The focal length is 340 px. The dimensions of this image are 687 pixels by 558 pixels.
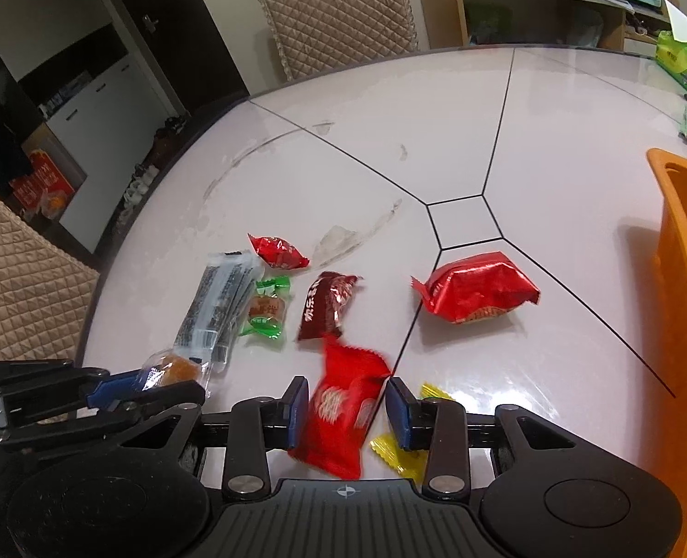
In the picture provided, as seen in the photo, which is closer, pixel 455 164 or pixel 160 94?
pixel 455 164

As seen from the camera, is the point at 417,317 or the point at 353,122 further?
the point at 353,122

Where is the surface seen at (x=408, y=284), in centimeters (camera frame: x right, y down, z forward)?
(4.1, 0.3, 21.6)

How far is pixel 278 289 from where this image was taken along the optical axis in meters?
0.222

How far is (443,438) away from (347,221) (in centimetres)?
20.7

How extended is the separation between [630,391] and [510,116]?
0.280 m

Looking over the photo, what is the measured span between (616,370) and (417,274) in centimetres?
14.2

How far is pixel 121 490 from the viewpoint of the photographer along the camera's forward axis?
44mm

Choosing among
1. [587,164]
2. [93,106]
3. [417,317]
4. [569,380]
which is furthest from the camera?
[93,106]

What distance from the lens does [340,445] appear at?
0.151m

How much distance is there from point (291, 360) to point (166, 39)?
3.136 metres

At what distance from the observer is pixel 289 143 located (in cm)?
35.8

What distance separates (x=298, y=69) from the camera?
94.9 cm

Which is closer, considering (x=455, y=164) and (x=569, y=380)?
(x=569, y=380)

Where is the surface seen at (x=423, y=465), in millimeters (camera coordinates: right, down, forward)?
(37, 86, 139)

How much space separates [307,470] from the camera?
0.165 m

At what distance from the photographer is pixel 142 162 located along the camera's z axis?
217.4 centimetres

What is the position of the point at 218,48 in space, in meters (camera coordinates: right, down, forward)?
(-1.002, -1.880, 2.181)

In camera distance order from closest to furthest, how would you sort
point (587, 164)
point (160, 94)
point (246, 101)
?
point (587, 164) < point (246, 101) < point (160, 94)

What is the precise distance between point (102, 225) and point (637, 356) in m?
2.383

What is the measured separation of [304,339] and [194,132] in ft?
8.832

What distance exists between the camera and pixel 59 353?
2.028 feet

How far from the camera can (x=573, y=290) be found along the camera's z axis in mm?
181
